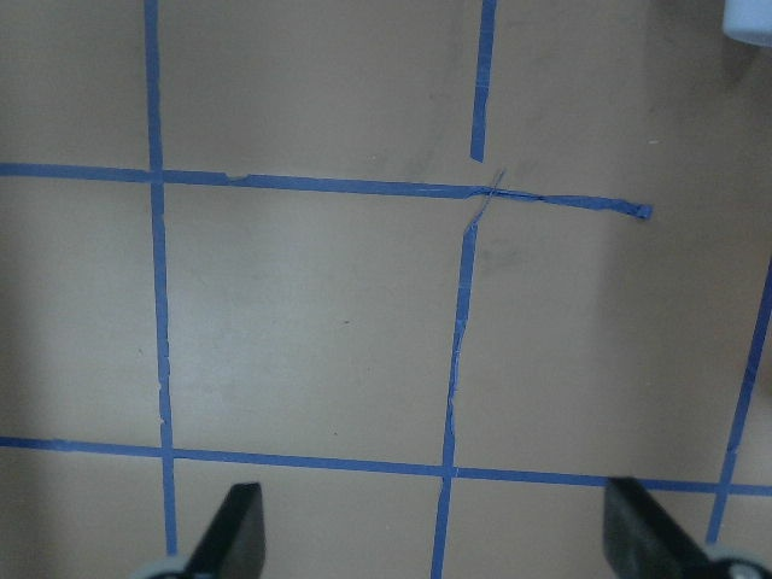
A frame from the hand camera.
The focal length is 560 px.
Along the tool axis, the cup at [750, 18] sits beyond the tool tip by 21.3 cm.
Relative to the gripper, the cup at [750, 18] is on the right.
